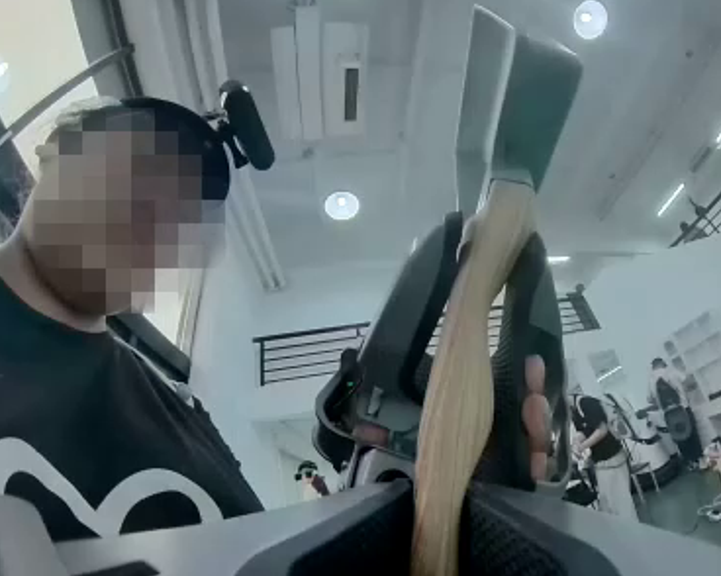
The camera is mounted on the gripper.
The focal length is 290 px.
**which is deeper the spot at pixel (518, 531) or the spot at pixel (671, 500)**
The spot at pixel (671, 500).

**Checking: how far is the spot at pixel (700, 441) from my camera right now? Round it.**
1.7 meters.

**Out of the spot at pixel (447, 459) and the spot at pixel (428, 200), which is closer in?**
The spot at pixel (447, 459).

**Let me know the depth of the spot at pixel (251, 204). Round it.**
3.9 meters.

**How much distance separates the camera from the spot at pixel (316, 310)? Round it.**
4.6 meters.

**Measure the spot at pixel (671, 500) to the spot at pixel (700, 441), straight line. Round it.**
0.9 meters.

**how far is the spot at pixel (251, 204) from the spot at pixel (316, 310) in real life
Round it.**
1.8 meters.

